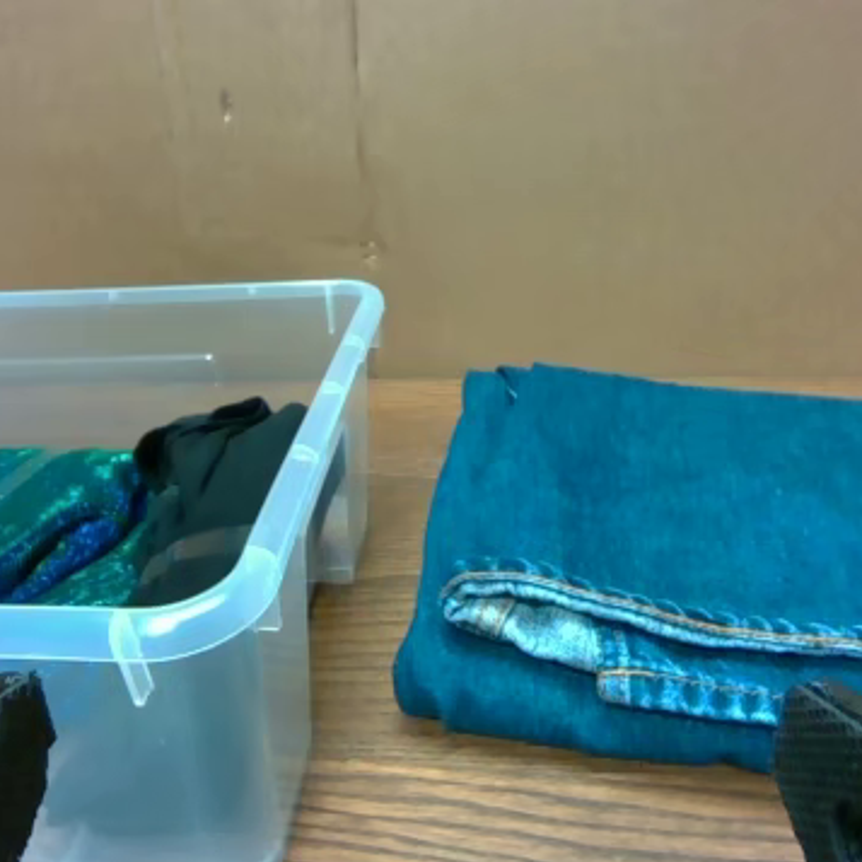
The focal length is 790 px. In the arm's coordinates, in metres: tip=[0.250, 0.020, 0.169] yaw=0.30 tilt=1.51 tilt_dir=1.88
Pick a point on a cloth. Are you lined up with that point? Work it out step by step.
Cloth: pixel (703, 546)
Where the gripper would land if lowered vertically: below the image
Error right in the image: about 0.118 m
Error up in the image: about 0.210 m
Image right, in the arm's axes = (cos(yaw), sin(yaw)) = (cos(0.30), sin(0.30)) = (0.955, 0.296)
Image up, in the arm's axes = (-sin(yaw), cos(yaw)) = (-0.296, 0.955)
Move = error right * image right + error up * image up = 0.118 * (0.955, 0.296) + 0.210 * (-0.296, 0.955) = (0.051, 0.235) m
Target = tip + move = (0.250, 0.020) + (0.051, 0.235) = (0.301, 0.255) m
Distance to move = sqrt(0.051^2 + 0.235^2) = 0.240 m
Lined up (within 0.02 m)? 0.240 >= 0.02, so no
